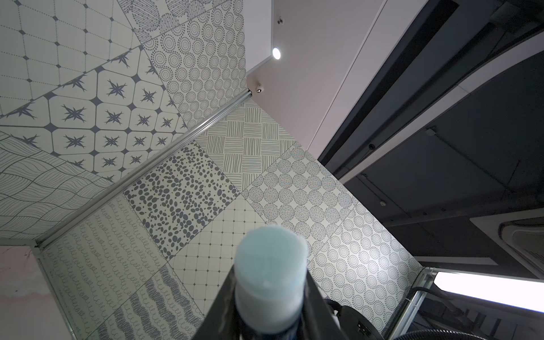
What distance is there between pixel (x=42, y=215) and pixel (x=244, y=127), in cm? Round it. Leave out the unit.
75
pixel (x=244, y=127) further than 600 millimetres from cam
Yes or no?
yes
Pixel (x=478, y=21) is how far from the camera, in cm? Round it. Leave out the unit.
143
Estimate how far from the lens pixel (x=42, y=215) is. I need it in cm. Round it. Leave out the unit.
60
